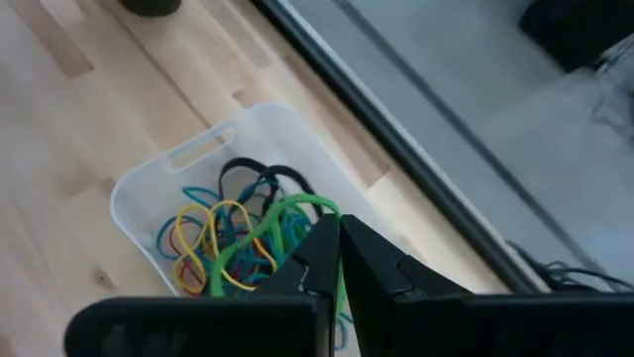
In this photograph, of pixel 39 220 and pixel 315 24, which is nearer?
pixel 39 220

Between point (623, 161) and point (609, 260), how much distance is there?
73.5cm

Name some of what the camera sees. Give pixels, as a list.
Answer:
- green rubber band (267, 224)

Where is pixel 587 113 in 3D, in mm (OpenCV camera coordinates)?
(1737, -400, 2029)

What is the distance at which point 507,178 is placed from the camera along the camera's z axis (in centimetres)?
161.9

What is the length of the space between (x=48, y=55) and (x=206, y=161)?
16.8 cm

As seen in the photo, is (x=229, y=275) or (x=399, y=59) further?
(x=399, y=59)

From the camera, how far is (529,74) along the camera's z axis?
2000 millimetres

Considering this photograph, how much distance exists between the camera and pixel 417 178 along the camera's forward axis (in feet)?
1.14

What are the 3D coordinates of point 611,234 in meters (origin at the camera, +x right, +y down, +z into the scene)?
(1.568, 0.307, 1.686)

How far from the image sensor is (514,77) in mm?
1946

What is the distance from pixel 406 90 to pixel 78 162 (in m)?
1.59

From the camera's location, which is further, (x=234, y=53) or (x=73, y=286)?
(x=234, y=53)

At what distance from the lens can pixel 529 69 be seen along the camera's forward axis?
201.7cm

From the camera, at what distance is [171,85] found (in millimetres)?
310

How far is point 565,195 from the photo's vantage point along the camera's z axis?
1.70 metres

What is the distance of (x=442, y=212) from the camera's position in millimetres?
350

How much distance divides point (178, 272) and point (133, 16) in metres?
0.26
